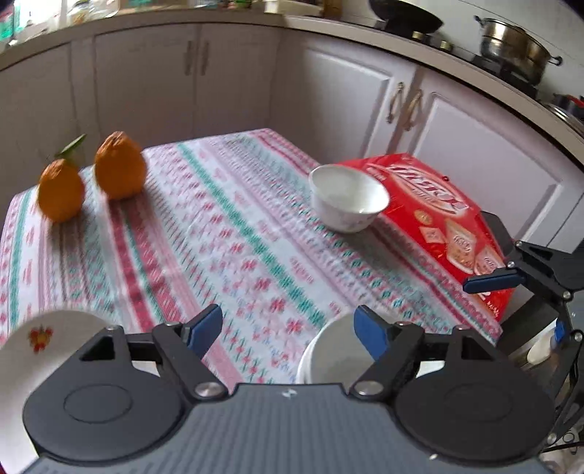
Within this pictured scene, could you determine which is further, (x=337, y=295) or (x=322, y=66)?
(x=322, y=66)

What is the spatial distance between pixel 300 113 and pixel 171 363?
1140mm

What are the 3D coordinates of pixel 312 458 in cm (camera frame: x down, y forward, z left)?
(3.6, 3.5, -0.4)

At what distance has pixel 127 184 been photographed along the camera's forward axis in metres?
0.31

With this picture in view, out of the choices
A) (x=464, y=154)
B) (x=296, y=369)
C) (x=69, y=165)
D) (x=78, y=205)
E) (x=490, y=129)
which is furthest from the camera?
(x=464, y=154)

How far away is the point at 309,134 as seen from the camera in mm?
1056

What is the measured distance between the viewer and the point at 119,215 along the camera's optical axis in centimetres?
31.1

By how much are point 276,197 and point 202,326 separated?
0.982 feet

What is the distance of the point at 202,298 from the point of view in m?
0.26

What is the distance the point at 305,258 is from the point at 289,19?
1.02 meters

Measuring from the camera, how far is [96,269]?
249 millimetres

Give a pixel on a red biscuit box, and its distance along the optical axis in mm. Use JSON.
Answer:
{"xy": [438, 215], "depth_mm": 476}

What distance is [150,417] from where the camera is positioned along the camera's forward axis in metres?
0.04

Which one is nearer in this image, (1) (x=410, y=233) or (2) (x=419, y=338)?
(2) (x=419, y=338)

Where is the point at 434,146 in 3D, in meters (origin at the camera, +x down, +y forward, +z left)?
(-0.295, 0.689, -0.432)

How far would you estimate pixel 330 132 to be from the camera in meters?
0.96

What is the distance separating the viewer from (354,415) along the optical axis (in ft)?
0.15

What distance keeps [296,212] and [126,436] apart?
0.36 meters
